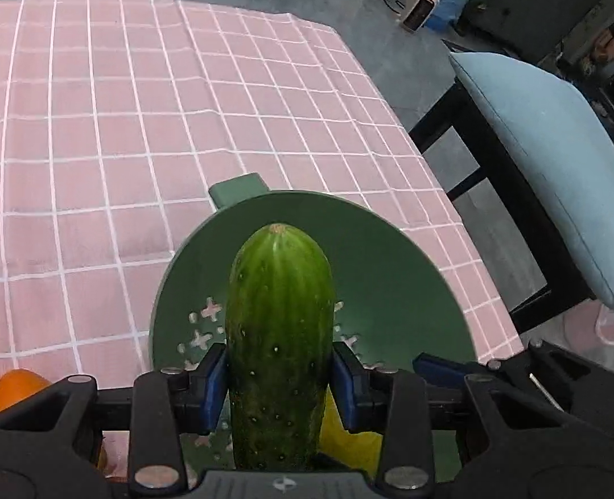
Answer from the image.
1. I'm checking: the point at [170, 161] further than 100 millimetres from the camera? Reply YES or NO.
YES
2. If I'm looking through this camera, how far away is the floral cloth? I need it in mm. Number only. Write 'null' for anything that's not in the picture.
null
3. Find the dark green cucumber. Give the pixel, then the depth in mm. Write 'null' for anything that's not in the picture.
[279, 328], 109 millimetres
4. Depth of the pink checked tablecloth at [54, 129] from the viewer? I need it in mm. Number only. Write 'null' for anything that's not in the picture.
278
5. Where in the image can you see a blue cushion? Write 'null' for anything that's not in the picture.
[566, 169]
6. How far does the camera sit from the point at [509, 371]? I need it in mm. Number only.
198
